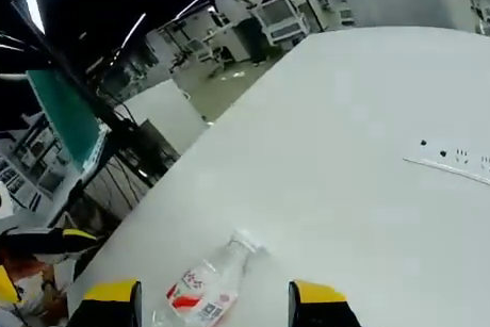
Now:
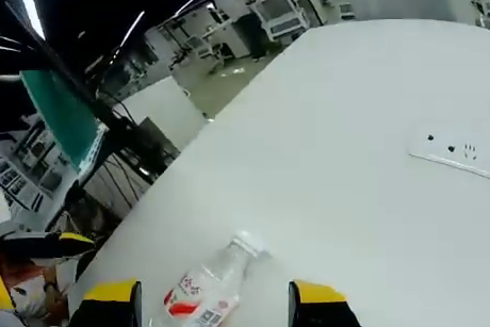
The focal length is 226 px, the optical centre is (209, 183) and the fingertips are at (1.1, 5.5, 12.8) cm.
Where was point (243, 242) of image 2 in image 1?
[243, 239]
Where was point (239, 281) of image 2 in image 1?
[238, 277]
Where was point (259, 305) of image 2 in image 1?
[258, 300]
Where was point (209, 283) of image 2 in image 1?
[211, 278]
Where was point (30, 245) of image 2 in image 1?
[34, 240]
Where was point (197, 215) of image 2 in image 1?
[198, 215]
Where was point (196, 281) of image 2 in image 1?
[199, 276]
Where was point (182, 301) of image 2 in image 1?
[185, 295]
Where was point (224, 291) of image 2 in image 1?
[224, 286]
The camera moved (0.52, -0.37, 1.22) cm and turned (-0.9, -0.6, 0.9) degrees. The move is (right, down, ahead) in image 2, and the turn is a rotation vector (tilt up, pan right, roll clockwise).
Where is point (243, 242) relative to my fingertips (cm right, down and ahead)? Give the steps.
Same point in image 1: (243, 239)
Lens distortion: small
Without the rotation = (243, 239) rotated by (0.9, 0.6, -0.9) degrees = (246, 235)
Shift in y = 235 - 242 = -7 px, too small to triangulate
Depth by eye ≈ 21.1 cm
Right of the camera ≈ 3.3 cm
Down from the camera ≈ 5.7 cm
From the fingertips = (right, down, depth) - fingertips = (3.3, 5.7, 21.1) - (1.1, 5.5, 12.8) = (2.2, 0.2, 8.3) cm
Between the fingers? no
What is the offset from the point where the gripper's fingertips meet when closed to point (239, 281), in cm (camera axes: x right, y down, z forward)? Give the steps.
Same point in image 1: (238, 277)
Lens distortion: small
Without the rotation = (238, 277) rotated by (0.9, 0.6, -0.9) degrees = (242, 273)
Shift in y = 273 - 281 = -8 px, too small to triangulate
Depth by eye ≈ 20.2 cm
Right of the camera ≈ 2.8 cm
Down from the camera ≈ 9.5 cm
From the fingertips = (right, down, depth) - fingertips = (2.8, 9.5, 20.2) - (1.1, 5.5, 12.8) = (1.7, 4.0, 7.4) cm
Between the fingers? no
